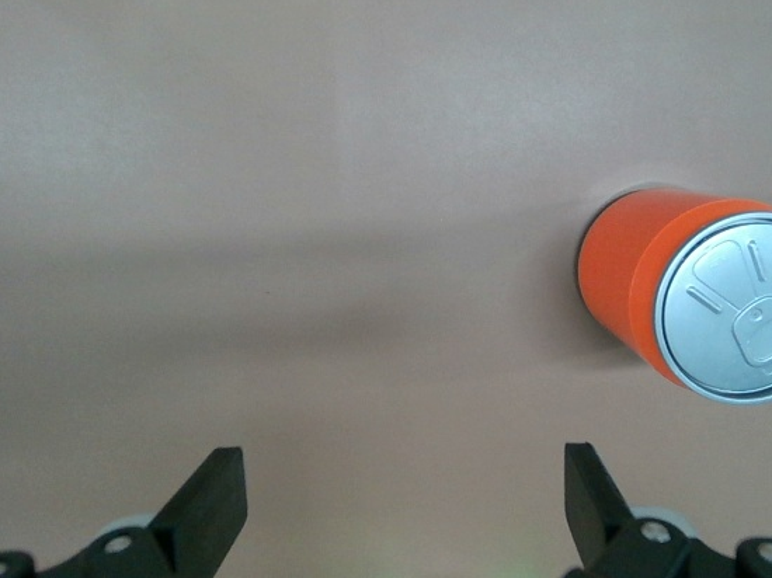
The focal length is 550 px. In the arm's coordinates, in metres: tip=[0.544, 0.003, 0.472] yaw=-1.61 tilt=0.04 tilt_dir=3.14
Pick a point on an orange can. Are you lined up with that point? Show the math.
Orange can: pixel (726, 291)
Going straight down, the gripper lands at: (427, 241)
Offset right in the image ≈ 0.246 m
Offset up in the image ≈ -0.017 m
Image right, in the arm's axes = (cos(yaw), sin(yaw)) = (cos(-1.61), sin(-1.61)) = (-0.039, -0.999)
Image up, in the arm's axes = (-sin(yaw), cos(yaw)) = (0.999, -0.039)
Move = offset right * image right + offset up * image up = 0.246 * (-0.039, -0.999) + (-0.017) * (0.999, -0.039) = (-0.027, -0.245) m
Goal = tip + move = (0.544, 0.003) + (-0.027, -0.245) = (0.517, -0.242) m
Distance to move = sqrt((-0.027)^2 + (-0.245)^2) = 0.246 m
Lined up (within 0.02 m)? 0.246 >= 0.02, so no
